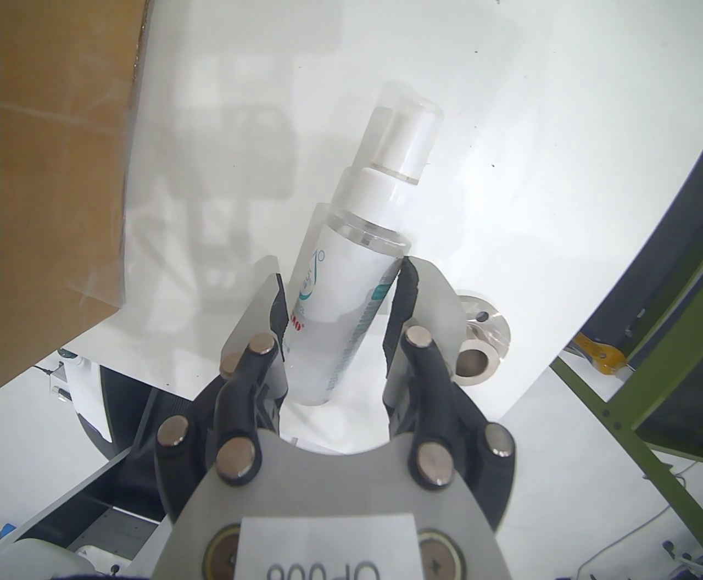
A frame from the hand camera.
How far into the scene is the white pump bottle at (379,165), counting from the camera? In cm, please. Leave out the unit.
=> 10.8
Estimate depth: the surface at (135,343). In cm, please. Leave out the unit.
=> 18.1
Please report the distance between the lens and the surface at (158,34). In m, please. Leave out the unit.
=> 0.109
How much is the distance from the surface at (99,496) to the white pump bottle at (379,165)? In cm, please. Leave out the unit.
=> 89.5
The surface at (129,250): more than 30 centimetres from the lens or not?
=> Nope
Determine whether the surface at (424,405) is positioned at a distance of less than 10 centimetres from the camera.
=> Yep
